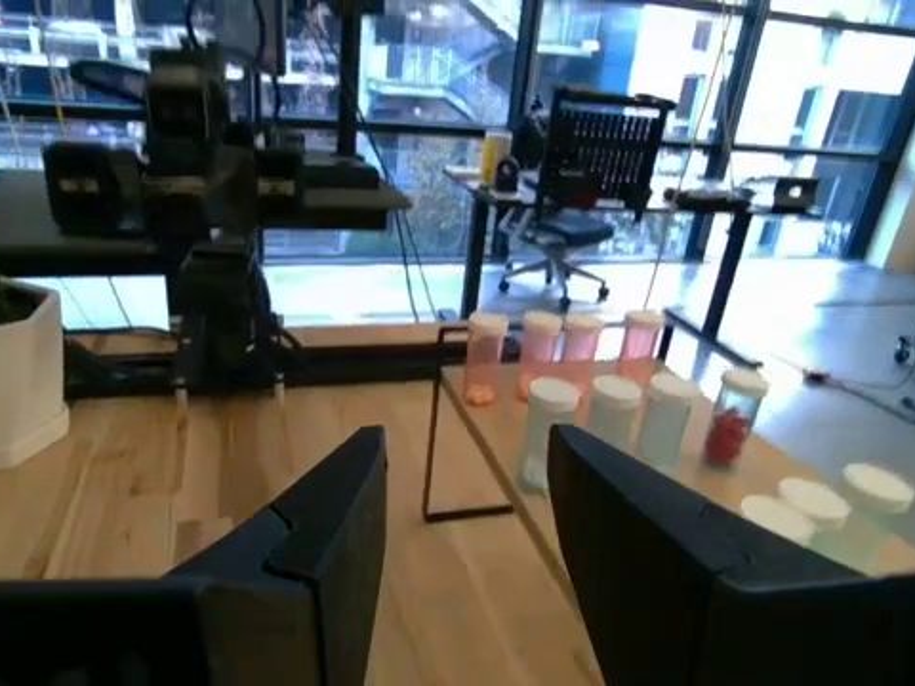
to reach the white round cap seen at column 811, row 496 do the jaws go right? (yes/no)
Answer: Yes
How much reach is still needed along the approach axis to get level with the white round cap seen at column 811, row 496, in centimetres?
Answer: About 12.3 cm
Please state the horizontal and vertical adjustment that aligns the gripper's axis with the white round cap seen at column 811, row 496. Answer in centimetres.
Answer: Right by 15.3 cm; down by 9.5 cm
